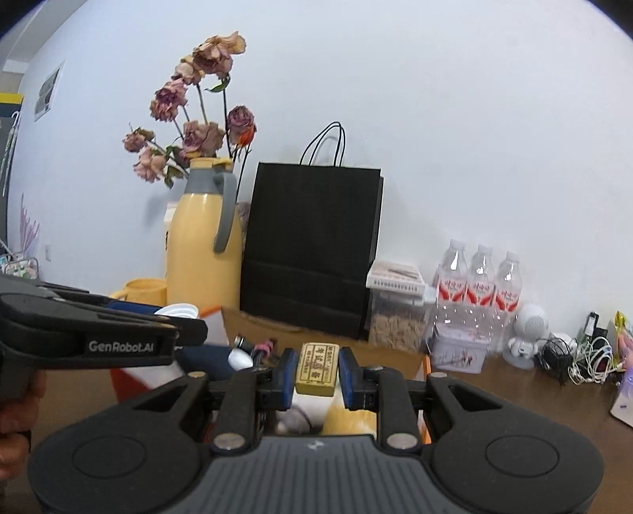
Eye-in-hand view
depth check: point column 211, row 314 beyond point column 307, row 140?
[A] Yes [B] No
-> B
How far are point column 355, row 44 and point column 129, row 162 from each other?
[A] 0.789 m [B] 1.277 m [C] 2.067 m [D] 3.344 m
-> A
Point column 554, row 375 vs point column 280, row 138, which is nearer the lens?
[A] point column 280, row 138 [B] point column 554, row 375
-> B
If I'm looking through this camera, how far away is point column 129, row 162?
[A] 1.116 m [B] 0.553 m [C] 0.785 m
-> C
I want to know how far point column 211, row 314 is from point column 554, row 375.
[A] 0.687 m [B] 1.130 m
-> A
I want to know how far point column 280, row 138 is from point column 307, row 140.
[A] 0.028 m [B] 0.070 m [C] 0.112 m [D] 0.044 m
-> B
